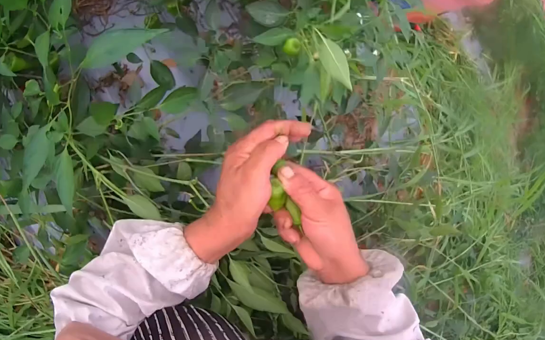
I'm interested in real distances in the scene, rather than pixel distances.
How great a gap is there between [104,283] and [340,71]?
29.2 centimetres

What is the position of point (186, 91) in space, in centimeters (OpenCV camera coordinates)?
(-10.1, -9.0, 32.3)

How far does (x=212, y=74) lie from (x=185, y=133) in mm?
226

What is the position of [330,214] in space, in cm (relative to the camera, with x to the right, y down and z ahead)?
(5.9, 4.5, 29.1)

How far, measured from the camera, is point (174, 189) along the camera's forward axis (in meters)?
0.44

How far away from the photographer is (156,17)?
0.41 meters

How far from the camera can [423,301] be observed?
1.923 feet

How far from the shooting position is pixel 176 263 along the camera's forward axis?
0.27m

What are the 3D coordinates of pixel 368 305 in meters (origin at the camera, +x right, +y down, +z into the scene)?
(0.097, 0.146, 0.274)

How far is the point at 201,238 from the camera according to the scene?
0.920 ft

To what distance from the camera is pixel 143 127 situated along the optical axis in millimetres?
316

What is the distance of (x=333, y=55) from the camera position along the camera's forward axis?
0.672 ft

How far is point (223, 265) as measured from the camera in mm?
361

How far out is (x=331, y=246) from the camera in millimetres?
292

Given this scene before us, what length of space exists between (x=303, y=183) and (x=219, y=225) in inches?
3.68

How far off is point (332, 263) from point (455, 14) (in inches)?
39.42
